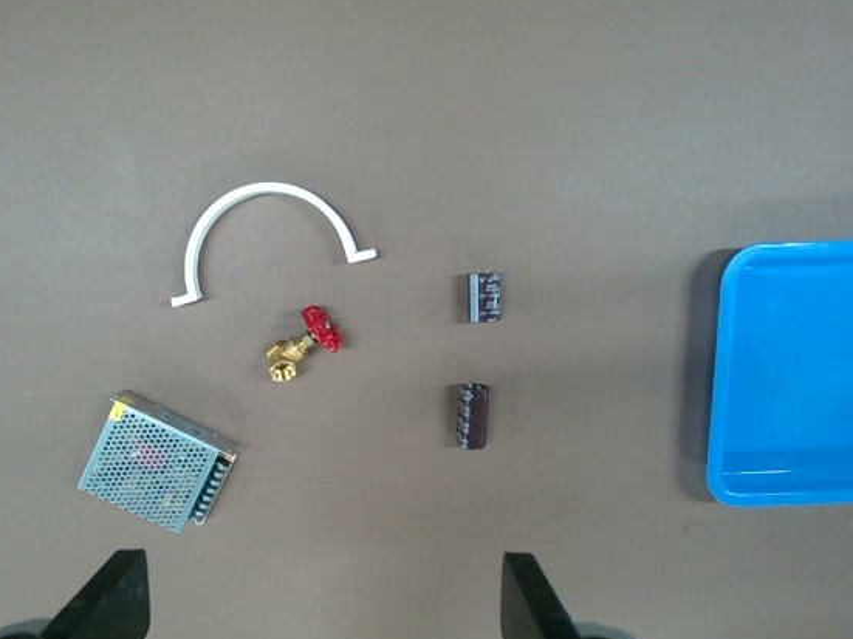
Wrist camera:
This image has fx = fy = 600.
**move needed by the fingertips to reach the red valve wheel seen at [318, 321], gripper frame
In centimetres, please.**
3.2 to the left, 6.3 up, 40.0 forward

